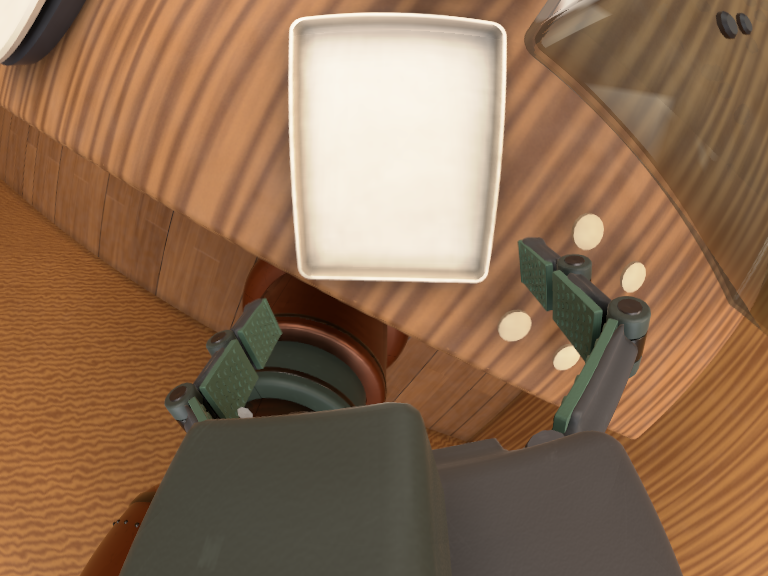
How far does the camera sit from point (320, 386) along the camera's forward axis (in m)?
0.536

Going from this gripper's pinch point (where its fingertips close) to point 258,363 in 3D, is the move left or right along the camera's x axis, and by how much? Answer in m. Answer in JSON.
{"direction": "left", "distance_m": 0.068}

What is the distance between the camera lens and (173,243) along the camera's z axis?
1.016 meters

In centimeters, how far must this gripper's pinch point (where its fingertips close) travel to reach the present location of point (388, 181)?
6.7

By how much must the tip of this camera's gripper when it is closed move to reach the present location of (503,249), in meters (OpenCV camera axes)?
(0.076, -0.027, 0.038)

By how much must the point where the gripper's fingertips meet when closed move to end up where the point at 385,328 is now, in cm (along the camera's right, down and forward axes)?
(0.0, 10.4, 67.2)

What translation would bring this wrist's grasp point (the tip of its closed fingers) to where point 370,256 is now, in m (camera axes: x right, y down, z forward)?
(-0.013, -0.021, 0.040)

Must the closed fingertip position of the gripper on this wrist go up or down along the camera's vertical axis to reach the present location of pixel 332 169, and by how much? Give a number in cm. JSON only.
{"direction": "up", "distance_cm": 7.2}

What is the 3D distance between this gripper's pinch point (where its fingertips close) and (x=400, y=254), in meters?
0.045

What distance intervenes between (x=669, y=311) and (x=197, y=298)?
1.324 meters

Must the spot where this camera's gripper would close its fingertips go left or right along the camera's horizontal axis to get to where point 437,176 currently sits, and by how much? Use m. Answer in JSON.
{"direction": "right", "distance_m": 0.028}

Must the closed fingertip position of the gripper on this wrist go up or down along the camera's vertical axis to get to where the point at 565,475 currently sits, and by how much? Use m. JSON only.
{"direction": "down", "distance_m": 0.026}

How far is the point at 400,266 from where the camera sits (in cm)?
21.4

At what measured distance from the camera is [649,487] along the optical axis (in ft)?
1.842

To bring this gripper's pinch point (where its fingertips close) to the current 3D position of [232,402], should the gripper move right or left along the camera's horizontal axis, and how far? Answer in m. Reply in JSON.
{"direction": "left", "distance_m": 0.069}

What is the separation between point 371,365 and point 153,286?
3.376 ft

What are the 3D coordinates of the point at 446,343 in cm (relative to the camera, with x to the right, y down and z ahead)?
(4.8, 4.2, 24.5)

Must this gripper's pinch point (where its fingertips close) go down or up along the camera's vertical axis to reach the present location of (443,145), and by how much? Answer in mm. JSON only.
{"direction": "up", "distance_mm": 85}

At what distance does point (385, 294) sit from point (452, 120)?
12.3 centimetres

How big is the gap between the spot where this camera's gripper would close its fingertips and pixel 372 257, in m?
0.047
